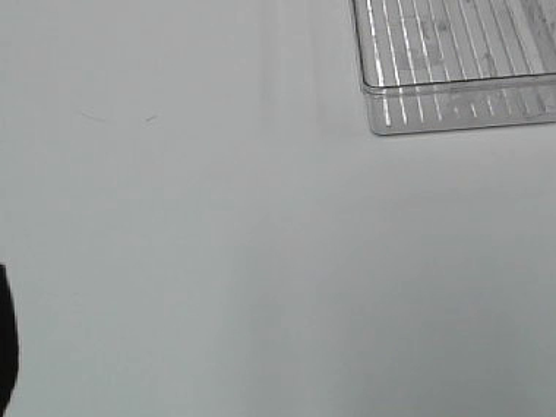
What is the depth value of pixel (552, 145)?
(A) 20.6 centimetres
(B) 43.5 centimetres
B
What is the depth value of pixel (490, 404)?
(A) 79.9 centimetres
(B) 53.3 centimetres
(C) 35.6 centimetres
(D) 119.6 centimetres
C
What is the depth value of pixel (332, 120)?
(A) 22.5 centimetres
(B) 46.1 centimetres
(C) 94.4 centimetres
B
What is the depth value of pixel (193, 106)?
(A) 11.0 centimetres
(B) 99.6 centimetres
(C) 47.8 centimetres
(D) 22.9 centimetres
C
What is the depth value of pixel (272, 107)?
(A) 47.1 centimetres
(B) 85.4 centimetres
A
